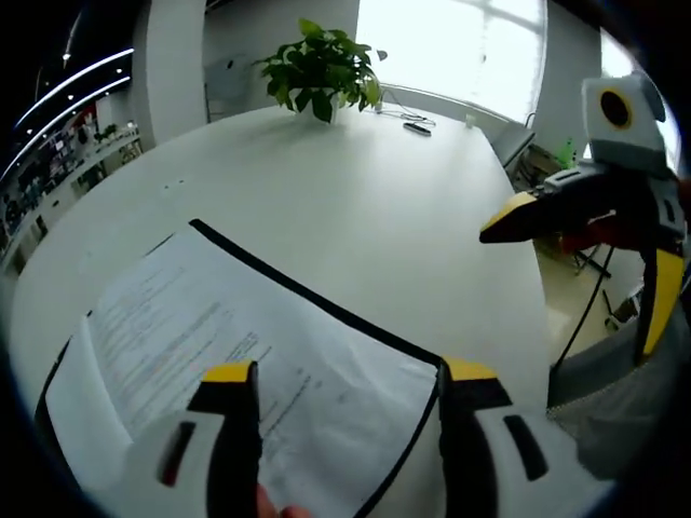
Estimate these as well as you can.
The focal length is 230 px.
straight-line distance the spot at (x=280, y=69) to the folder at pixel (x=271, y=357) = 719 mm.
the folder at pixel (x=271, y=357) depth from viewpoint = 133 mm.
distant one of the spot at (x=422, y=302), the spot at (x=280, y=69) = The spot at (x=280, y=69).
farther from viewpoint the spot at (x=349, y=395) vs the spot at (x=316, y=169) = The spot at (x=316, y=169).
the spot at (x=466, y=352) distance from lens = 152 mm.
